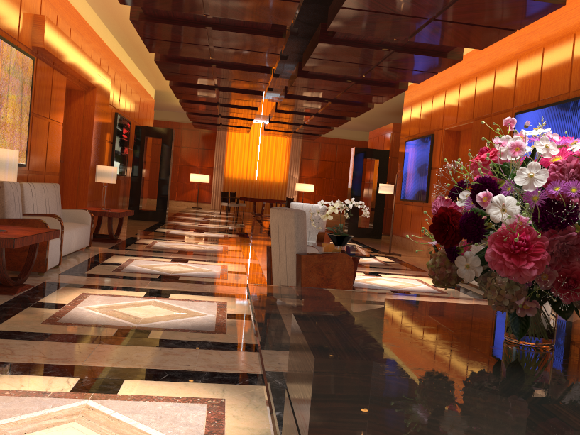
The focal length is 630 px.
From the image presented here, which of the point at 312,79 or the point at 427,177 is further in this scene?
the point at 427,177

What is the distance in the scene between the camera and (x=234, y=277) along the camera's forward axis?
779 cm

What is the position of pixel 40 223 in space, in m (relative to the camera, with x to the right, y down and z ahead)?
(-2.59, 0.06, 6.66)

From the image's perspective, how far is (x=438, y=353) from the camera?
1589mm

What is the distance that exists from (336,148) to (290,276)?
926 inches

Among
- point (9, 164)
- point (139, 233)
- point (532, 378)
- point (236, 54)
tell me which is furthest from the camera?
point (139, 233)

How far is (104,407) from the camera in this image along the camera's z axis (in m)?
3.10

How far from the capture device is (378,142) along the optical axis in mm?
21050

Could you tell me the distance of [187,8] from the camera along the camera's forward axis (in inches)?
311

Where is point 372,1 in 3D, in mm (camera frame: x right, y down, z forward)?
(904, -2377, 6839)

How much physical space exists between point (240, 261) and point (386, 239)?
891 centimetres

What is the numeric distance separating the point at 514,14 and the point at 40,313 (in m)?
5.63

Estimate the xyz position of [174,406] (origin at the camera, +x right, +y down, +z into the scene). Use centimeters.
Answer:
(-57, 94, 318)

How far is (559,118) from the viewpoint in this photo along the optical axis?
793 centimetres

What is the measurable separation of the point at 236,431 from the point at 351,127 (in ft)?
83.6

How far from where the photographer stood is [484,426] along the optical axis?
1.08m

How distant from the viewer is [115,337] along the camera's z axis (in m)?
4.45

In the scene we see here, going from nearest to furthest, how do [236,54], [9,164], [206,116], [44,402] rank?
[44,402] → [9,164] → [236,54] → [206,116]

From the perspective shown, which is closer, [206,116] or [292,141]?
[206,116]

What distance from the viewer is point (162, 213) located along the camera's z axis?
55.4 ft

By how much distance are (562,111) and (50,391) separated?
694 cm

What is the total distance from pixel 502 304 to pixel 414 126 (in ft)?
44.0
